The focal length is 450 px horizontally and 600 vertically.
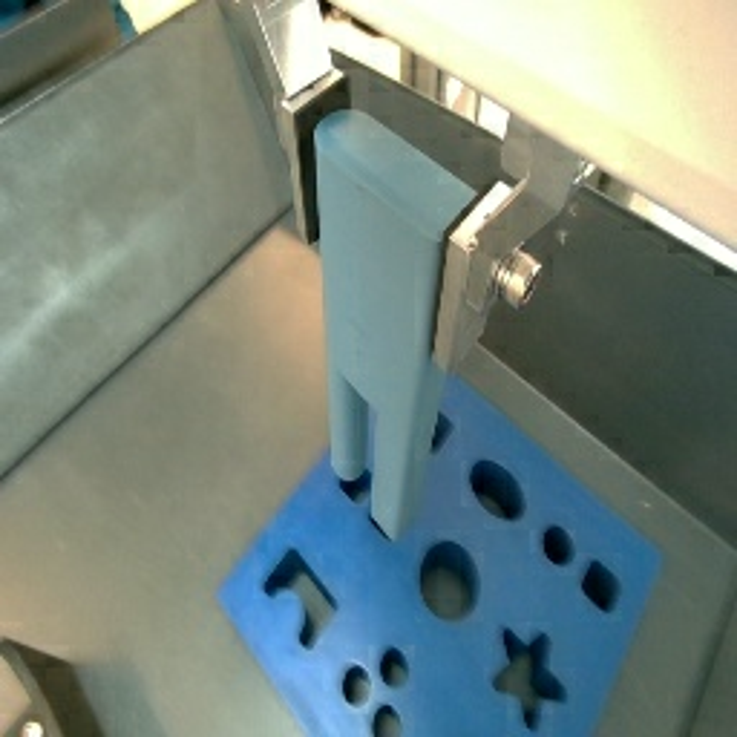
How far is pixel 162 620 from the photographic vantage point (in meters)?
0.36

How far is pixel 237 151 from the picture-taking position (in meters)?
0.53

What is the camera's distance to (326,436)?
0.43m

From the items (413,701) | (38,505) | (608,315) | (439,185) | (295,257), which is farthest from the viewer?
(295,257)

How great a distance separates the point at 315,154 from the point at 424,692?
26.4 cm

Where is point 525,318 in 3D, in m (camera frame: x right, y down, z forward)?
(0.152, -0.035, 0.413)

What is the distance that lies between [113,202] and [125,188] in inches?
0.64

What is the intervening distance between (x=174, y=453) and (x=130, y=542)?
69 mm

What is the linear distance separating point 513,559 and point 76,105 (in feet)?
1.61

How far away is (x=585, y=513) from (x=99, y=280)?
476mm

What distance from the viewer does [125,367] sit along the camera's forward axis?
0.48 meters

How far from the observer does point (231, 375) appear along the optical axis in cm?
46.6

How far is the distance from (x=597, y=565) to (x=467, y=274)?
28.7 centimetres

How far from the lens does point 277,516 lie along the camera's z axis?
0.35 m

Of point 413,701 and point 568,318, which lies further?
point 568,318

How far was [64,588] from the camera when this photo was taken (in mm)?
380

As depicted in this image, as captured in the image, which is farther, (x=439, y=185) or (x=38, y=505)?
(x=38, y=505)

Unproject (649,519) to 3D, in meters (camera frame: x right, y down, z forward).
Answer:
(0.245, 0.097, 0.378)

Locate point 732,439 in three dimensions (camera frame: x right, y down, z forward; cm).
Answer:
(27.7, 3.9, 33.1)

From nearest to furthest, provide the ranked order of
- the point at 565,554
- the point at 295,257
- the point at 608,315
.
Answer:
the point at 565,554
the point at 608,315
the point at 295,257

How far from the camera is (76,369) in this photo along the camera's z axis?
17.85 inches

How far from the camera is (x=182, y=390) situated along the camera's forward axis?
0.46m

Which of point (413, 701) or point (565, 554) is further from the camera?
point (565, 554)
